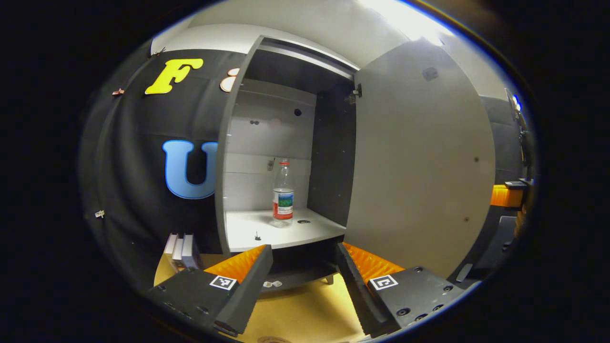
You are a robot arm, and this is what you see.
Question: What's the camera depth reading for the surface at (212, 130)? Answer in centimeters. Round it. Digits only.
Answer: 61

Question: The surface at (285, 119) or the surface at (336, 271), farther from camera?
Answer: surface at (285, 119)

Question: Tell me how far into the scene the surface at (287, 143) sits, measured from the camera. Answer in centimeters. Round it. Digits only.
Answer: 64

Question: How far away does the surface at (273, 144) sit from the point where this was shot? Answer in centimeters. Round it. Digits only.
Answer: 61

Question: the depth at the surface at (187, 152)? Answer in centimeters. Round it. Digits only.
Answer: 55

Question: need distance the surface at (273, 144) to the surface at (212, 130)
Answer in centimeters. Round it. Digits only.
Answer: 33

Question: depth of the surface at (273, 167)
Answer in centimeters. Round it. Digits only.
Answer: 61

Question: If you measured straight from the surface at (285, 119) to the surface at (187, 152) with a ruler, what would you get? Answer in centimeters. Round it. Digits only.
Answer: 49

